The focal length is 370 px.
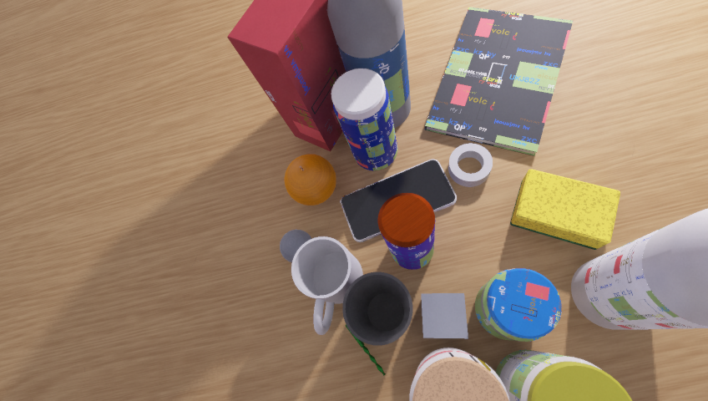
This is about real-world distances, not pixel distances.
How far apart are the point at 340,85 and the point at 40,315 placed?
547 mm

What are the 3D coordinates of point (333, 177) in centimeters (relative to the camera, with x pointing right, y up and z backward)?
(-2.6, 3.0, -47.3)

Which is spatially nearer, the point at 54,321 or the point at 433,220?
the point at 433,220

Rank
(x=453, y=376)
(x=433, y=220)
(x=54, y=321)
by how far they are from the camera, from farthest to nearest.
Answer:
1. (x=54, y=321)
2. (x=433, y=220)
3. (x=453, y=376)

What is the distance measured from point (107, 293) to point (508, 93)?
2.060ft

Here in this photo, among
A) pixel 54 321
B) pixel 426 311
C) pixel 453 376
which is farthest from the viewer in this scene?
pixel 54 321

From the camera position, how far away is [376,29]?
354 mm

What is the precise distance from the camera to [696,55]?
47.4 cm

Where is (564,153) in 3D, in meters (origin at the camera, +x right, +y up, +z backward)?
(0.268, 0.060, -0.464)

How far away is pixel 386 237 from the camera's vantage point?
0.338 metres

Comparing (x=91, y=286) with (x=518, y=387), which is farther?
(x=91, y=286)

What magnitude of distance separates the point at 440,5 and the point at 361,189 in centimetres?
33.3

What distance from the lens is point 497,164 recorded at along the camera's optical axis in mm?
476

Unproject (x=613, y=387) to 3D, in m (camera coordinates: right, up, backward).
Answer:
(0.179, -0.129, -0.252)

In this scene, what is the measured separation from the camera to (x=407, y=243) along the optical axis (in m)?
0.330

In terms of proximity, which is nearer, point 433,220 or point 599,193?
point 433,220

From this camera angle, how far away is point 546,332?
31.9 centimetres

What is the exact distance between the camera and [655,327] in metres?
0.311

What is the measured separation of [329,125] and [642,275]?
1.206ft

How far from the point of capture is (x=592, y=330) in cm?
39.4

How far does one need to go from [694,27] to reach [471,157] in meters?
0.345

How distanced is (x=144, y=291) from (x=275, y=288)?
0.643 feet

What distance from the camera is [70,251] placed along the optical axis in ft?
1.838
